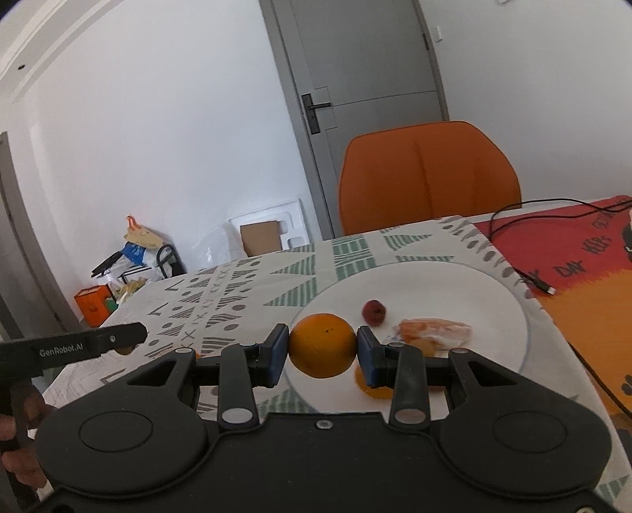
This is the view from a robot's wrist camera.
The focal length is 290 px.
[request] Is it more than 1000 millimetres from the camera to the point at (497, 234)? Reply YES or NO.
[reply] NO
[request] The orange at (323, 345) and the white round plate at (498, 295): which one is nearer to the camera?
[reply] orange
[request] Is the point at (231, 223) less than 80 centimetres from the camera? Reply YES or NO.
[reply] NO
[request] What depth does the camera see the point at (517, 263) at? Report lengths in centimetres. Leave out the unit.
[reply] 32.4
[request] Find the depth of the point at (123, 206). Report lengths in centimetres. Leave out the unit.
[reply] 169.3
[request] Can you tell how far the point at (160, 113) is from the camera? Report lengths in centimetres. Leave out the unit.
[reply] 143.9
